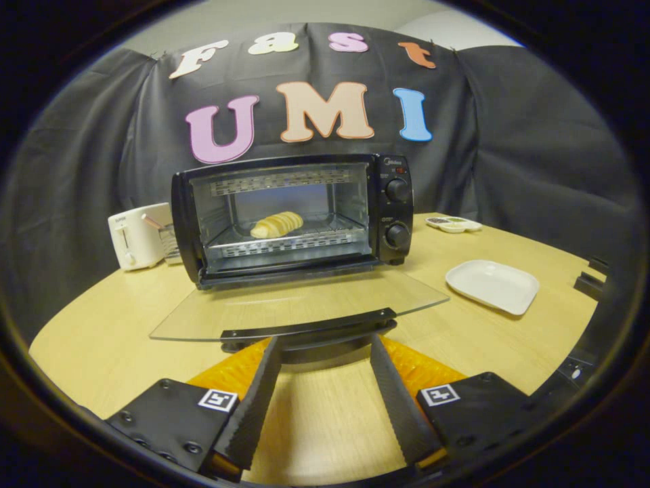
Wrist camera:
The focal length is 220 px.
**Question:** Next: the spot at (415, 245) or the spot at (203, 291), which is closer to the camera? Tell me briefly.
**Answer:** Closer: the spot at (203, 291)

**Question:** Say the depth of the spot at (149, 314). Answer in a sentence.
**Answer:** The depth is 0.242 m.

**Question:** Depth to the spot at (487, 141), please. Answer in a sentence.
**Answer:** I'd say 0.753 m.

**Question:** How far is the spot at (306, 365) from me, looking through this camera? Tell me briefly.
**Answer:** Roughly 0.164 m from the viewpoint.

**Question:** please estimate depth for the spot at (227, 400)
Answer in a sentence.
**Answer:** The camera is 0.059 m from the spot at (227, 400).

